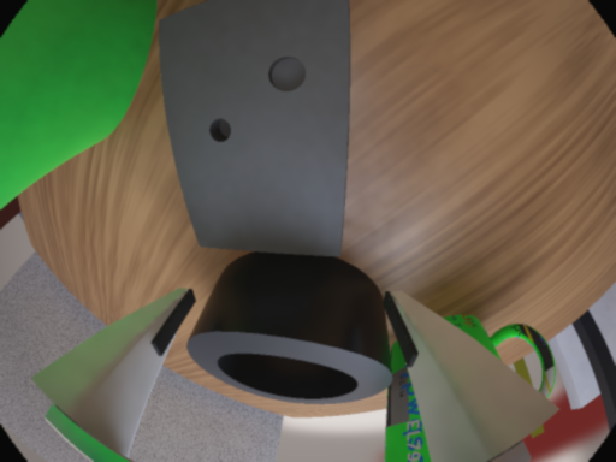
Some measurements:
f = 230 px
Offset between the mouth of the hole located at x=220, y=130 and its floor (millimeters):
8 millimeters
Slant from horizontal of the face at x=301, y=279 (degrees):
90°
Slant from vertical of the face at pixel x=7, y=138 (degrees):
1°
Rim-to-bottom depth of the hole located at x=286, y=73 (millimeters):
4 millimeters
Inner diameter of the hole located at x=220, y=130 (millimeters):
9 millimeters
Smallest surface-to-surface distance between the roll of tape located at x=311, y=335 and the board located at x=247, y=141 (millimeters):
4 millimeters
